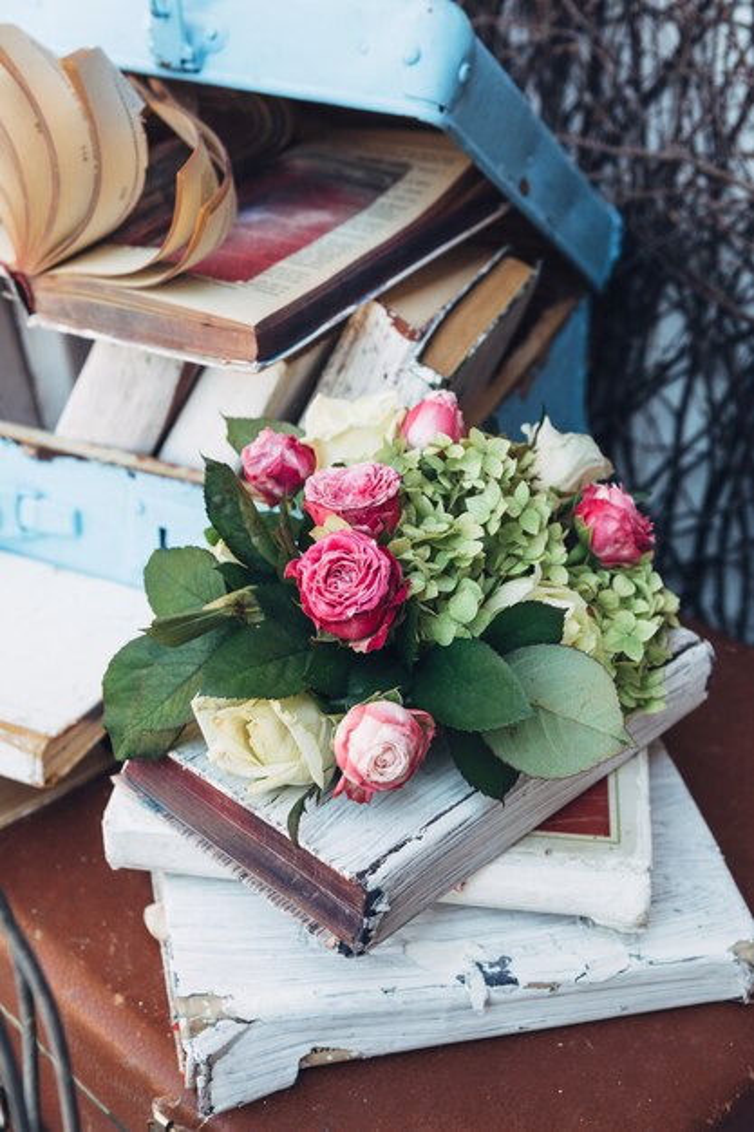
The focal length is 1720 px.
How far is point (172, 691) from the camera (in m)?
0.70
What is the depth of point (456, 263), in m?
0.95
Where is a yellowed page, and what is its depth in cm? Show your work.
Location: (109, 141)
Edge pixels: (102, 51), (113, 230)
Size in pixels = √((113 - 102)² + (230 - 51)²) = 179 px
True size ≈ 8.3 cm
Distance from the camera = focal length · true size / size in pixels = 1720 · 8.3 / 179 = 79.8 cm
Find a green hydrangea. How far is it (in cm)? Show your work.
Location: (471, 528)
Edge pixels: (461, 635), (480, 431)
Size in pixels = √((480 - 461)² + (635 - 431)²) = 205 px
True size ≈ 8.6 cm
Distance from the camera = focal length · true size / size in pixels = 1720 · 8.6 / 205 = 72.2 cm
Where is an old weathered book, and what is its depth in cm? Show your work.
Location: (389, 832)
Edge pixels: (205, 849), (704, 697)
Size in pixels = √((704 - 205)² + (849 - 697)²) = 522 px
True size ≈ 21.0 cm
Distance from the camera = focal length · true size / size in pixels = 1720 · 21.0 / 522 = 69.2 cm
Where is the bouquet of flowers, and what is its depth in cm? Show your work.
Location: (398, 610)
Edge pixels: (111, 664), (659, 577)
Size in pixels = √((659 - 111)² + (664 - 577)²) = 555 px
True size ≈ 22.5 cm
Distance from the camera = focal length · true size / size in pixels = 1720 · 22.5 / 555 = 69.7 cm
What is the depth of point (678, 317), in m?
1.19
